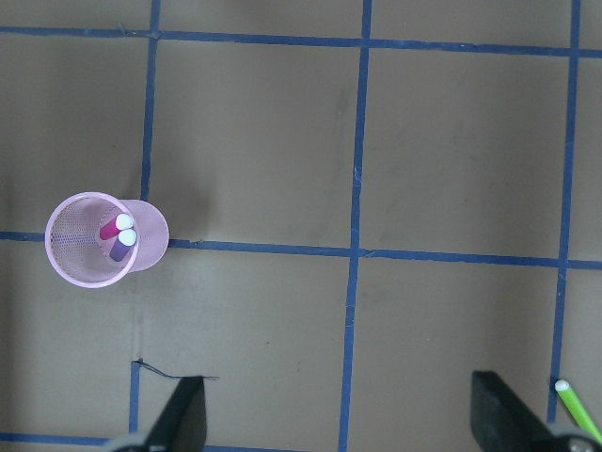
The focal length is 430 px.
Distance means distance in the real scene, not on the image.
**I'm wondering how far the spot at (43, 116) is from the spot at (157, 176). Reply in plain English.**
The Euclidean distance from the spot at (157, 176) to the spot at (43, 116) measures 0.151 m.

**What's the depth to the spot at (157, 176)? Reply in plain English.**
The camera is separated from the spot at (157, 176) by 0.504 m.

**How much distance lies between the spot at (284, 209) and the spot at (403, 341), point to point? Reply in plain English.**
The distance of the spot at (284, 209) from the spot at (403, 341) is about 0.205 m.

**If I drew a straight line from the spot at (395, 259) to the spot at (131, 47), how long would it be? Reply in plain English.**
The distance of the spot at (395, 259) from the spot at (131, 47) is about 0.391 m.

